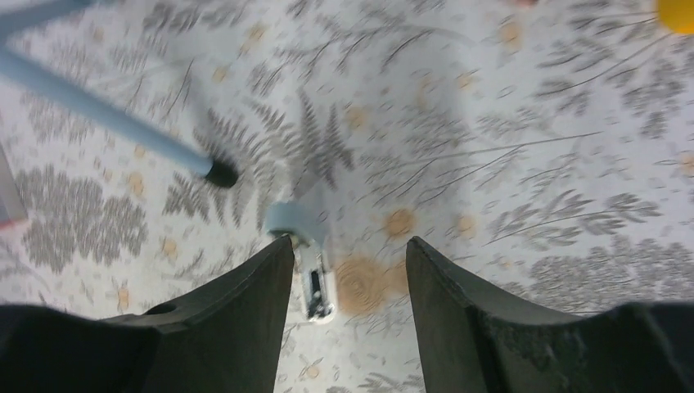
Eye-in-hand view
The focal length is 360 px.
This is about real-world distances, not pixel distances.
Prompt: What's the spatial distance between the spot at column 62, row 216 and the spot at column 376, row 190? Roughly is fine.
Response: Going straight from the spot at column 62, row 216 to the spot at column 376, row 190 covers 265 millimeters.

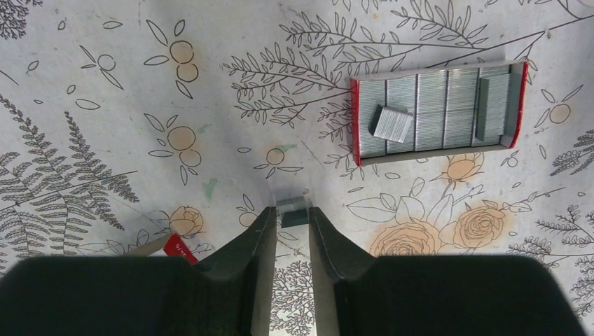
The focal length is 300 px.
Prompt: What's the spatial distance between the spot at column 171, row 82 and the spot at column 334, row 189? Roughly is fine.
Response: Going straight from the spot at column 171, row 82 to the spot at column 334, row 189 covers 88 millimeters.

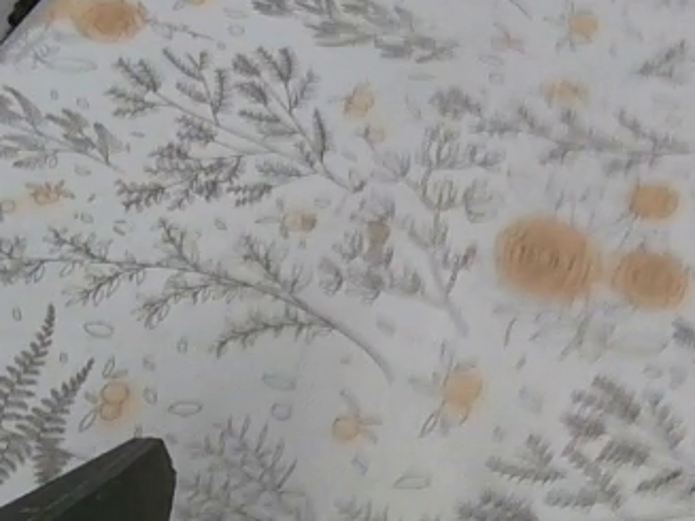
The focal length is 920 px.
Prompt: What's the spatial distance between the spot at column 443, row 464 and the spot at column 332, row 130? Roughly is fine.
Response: Going straight from the spot at column 443, row 464 to the spot at column 332, row 130 covers 154 millimeters.

